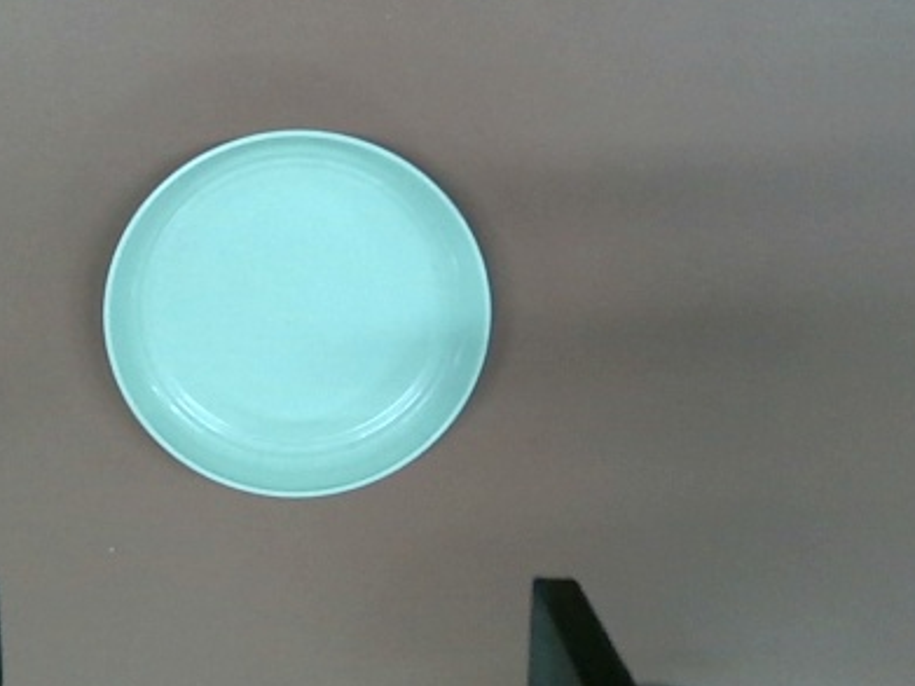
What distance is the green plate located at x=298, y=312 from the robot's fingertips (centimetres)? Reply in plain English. 33 cm from the fingertips.
